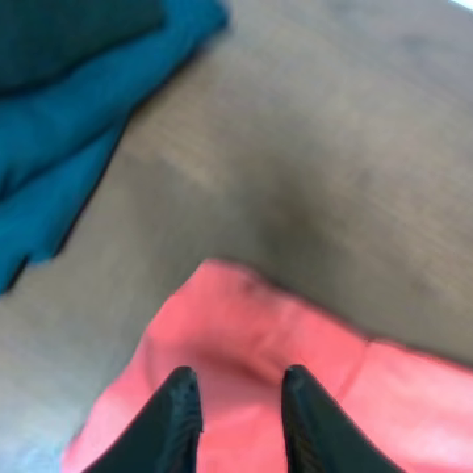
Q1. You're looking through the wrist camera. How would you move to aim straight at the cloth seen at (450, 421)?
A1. 138 mm to the right; 160 mm down

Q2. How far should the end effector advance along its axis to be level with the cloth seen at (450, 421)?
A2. 127 mm

